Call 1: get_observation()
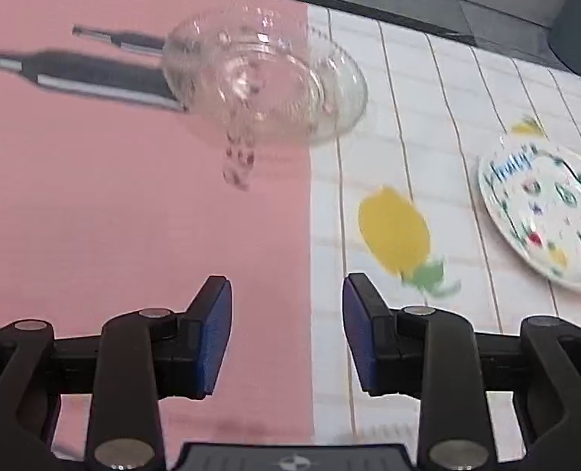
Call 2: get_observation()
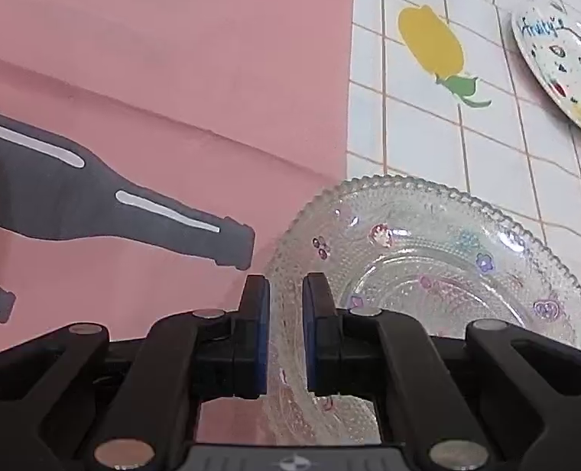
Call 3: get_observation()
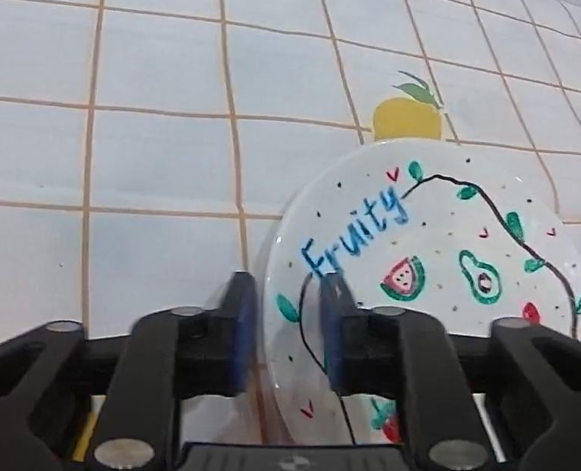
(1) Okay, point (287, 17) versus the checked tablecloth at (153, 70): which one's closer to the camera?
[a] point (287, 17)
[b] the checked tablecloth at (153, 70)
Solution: [b] the checked tablecloth at (153, 70)
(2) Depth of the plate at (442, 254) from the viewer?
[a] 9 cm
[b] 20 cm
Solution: [b] 20 cm
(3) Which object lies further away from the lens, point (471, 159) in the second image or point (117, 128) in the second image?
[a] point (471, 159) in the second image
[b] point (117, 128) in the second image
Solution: [a] point (471, 159) in the second image
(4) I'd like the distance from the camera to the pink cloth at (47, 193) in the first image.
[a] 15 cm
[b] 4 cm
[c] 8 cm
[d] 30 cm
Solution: [d] 30 cm
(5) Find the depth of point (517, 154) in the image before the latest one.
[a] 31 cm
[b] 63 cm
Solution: [a] 31 cm
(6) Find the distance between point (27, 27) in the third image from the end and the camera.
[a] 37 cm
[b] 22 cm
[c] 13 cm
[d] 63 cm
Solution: [a] 37 cm
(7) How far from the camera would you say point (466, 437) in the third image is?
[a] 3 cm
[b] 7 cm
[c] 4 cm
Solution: [b] 7 cm
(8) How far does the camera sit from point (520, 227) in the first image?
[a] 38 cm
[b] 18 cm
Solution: [a] 38 cm
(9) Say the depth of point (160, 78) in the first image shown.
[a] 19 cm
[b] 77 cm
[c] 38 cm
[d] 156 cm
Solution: [c] 38 cm
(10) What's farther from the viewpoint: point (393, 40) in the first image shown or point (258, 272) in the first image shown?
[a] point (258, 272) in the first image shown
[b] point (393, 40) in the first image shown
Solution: [b] point (393, 40) in the first image shown
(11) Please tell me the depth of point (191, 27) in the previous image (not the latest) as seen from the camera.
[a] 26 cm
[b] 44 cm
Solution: [a] 26 cm
